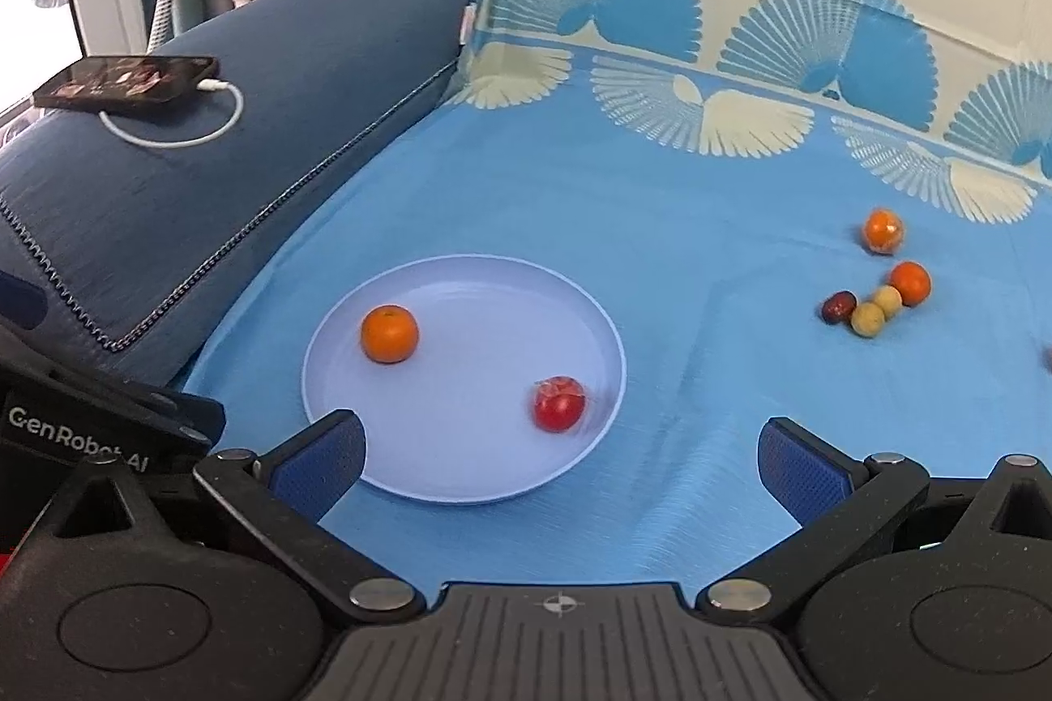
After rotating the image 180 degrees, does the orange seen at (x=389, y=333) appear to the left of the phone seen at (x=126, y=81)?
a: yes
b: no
a
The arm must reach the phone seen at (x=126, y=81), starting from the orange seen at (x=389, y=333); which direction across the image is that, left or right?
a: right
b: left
b
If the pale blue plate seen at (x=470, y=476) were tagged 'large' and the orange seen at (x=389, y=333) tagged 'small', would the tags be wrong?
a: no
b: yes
a
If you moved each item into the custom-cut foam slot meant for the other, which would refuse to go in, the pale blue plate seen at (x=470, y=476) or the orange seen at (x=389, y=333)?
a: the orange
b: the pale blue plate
b
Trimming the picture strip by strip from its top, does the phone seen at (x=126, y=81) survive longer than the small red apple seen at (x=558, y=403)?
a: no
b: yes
a
